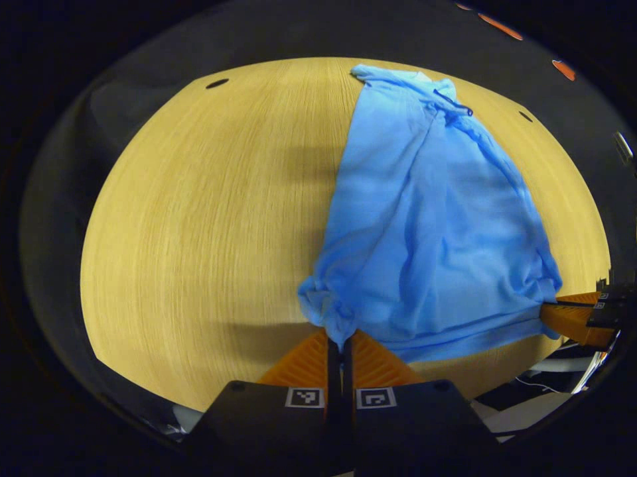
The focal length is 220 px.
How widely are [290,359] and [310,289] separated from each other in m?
0.068

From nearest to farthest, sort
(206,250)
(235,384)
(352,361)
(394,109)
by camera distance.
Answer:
1. (235,384)
2. (352,361)
3. (206,250)
4. (394,109)

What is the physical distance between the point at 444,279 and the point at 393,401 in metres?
0.128

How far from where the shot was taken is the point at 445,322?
13.2cm

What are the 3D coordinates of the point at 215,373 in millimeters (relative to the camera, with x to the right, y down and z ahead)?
(-96, 134, 136)

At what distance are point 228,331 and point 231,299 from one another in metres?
0.032

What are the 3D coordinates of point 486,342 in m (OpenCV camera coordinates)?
(0.146, 0.107, 0.122)

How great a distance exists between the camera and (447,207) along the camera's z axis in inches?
6.68

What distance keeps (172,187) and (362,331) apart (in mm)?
260

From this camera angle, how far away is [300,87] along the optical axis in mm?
279

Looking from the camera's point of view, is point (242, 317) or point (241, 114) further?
point (241, 114)

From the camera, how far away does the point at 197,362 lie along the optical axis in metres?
0.140

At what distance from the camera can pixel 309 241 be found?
0.175 m

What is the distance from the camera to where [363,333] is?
0.124 metres

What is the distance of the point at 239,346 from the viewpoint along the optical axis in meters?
0.146

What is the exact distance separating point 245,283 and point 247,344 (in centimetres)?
5.8

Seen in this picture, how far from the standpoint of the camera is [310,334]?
0.487 ft

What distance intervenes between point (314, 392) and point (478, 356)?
169 mm

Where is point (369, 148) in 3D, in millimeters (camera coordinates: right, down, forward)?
(53, -110, 204)

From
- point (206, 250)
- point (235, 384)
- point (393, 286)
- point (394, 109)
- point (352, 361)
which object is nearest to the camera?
point (235, 384)

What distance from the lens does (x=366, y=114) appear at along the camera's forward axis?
23.1cm

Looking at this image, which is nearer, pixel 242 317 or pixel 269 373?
pixel 269 373

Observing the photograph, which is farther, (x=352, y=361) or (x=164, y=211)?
(x=164, y=211)
